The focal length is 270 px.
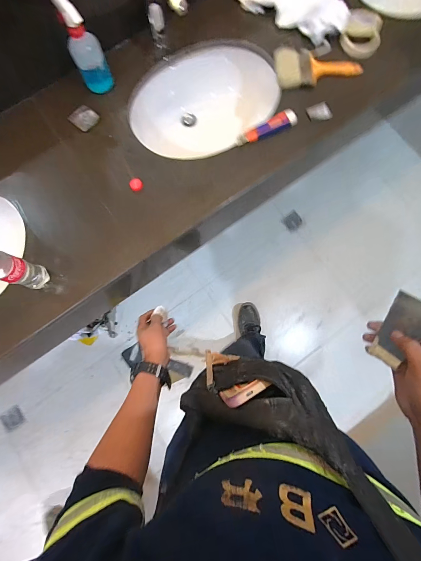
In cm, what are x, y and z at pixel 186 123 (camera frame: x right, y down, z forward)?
(-8.5, -55.3, 94.5)

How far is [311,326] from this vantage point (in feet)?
4.72

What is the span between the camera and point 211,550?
163 mm

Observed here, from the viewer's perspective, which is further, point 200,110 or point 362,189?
point 362,189

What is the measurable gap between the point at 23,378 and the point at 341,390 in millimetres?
1597

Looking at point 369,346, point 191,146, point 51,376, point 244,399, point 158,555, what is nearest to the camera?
point 158,555

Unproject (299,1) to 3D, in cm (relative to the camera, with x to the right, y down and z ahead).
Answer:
(24.5, -77.0, 74.1)

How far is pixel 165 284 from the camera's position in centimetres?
139.4

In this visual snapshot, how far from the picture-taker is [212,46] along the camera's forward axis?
77.5cm

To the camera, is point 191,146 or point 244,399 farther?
point 191,146

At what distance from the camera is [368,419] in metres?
1.14

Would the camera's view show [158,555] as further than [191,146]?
No

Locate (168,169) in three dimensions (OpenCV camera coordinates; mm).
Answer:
(-104, -271, 658)

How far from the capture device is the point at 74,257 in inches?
26.50

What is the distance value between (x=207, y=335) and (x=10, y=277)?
40.93 inches

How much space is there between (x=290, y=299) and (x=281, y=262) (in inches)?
8.31

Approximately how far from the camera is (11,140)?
72.1 centimetres

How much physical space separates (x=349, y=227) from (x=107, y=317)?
1.40 metres

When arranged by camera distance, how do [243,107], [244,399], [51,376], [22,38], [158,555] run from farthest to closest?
[51,376]
[243,107]
[22,38]
[244,399]
[158,555]

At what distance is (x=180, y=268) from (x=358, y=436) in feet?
3.65

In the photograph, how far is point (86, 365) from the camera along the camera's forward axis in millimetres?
1420

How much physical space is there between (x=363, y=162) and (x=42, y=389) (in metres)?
2.07

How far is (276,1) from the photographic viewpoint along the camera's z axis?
74.3 centimetres
